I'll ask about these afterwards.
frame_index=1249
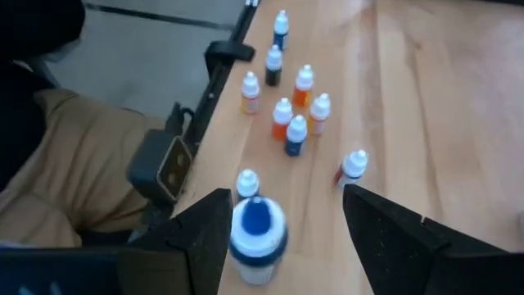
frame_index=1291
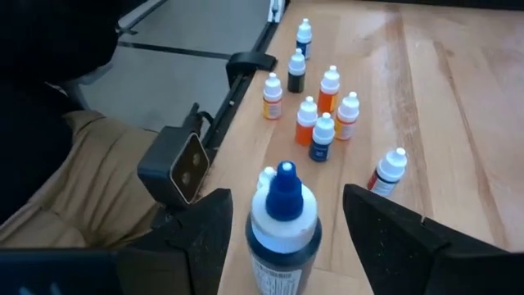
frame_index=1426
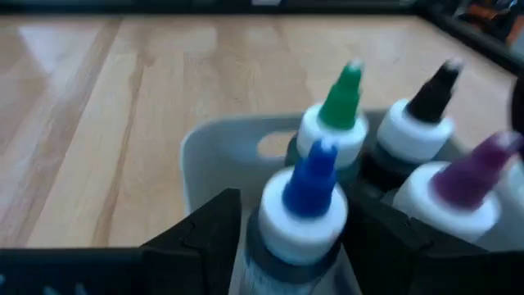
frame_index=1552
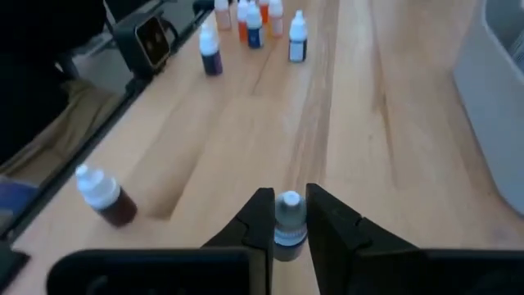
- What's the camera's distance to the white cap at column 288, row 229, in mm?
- The depth of the white cap at column 288, row 229 is 96 mm.
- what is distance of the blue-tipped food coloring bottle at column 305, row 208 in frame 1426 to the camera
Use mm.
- In camera coordinates, the blue-tipped food coloring bottle at column 305, row 208 in frame 1426 has a depth of 75 mm.
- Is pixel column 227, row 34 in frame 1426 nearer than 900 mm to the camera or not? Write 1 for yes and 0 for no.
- 1
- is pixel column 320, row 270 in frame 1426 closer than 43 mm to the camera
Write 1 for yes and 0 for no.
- 0
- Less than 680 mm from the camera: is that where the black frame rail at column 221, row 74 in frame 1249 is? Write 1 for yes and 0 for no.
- 1
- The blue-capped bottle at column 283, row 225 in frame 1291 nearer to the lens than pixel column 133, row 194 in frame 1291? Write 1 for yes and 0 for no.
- 1
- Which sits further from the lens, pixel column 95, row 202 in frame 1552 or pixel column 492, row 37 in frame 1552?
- Depth comparison of pixel column 492, row 37 in frame 1552 and pixel column 95, row 202 in frame 1552: the farther is pixel column 492, row 37 in frame 1552.
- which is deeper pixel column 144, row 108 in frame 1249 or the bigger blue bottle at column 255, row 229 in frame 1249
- Looking at pixel column 144, row 108 in frame 1249 and the bigger blue bottle at column 255, row 229 in frame 1249, the one further back is pixel column 144, row 108 in frame 1249.
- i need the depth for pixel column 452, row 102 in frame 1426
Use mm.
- Relative to the camera, pixel column 452, row 102 in frame 1426 sits at a depth of 312 mm.
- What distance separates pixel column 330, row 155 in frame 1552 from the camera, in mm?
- Seen from the camera, pixel column 330, row 155 in frame 1552 lies at a depth of 198 mm.
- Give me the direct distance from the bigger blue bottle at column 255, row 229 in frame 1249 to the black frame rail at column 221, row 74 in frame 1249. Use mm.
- The vector from the bigger blue bottle at column 255, row 229 in frame 1249 to the black frame rail at column 221, row 74 in frame 1249 has a length of 243 mm.
